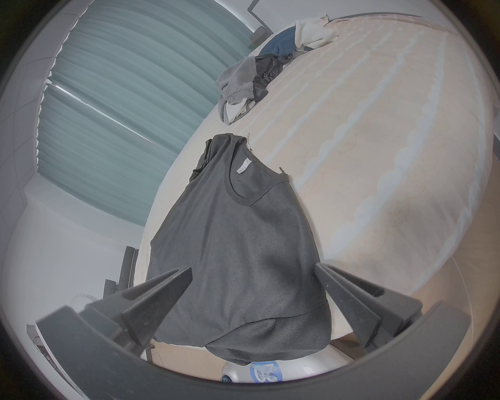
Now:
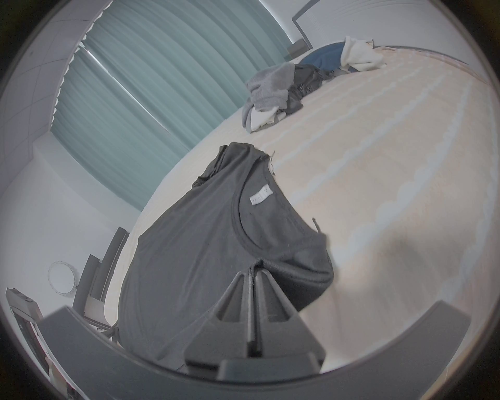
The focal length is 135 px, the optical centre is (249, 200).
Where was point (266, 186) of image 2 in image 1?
[247, 159]
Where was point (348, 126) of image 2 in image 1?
[301, 100]
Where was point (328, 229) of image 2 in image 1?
[289, 170]
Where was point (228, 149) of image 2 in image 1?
[213, 141]
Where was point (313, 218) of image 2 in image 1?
[280, 167]
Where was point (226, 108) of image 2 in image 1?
[203, 107]
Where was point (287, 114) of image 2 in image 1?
[256, 102]
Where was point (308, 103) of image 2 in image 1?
[272, 88]
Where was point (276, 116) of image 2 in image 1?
[247, 105]
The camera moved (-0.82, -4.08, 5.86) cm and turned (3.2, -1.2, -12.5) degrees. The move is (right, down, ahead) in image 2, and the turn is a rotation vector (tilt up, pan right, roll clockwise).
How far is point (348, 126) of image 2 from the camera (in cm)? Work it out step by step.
Match in image 1: (301, 100)
Lens distortion: too large to triangulate
Depth ≈ 15.5 cm
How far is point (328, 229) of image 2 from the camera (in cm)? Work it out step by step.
Match in image 1: (289, 170)
Lens distortion: too large to triangulate
Depth ≈ 10.6 cm
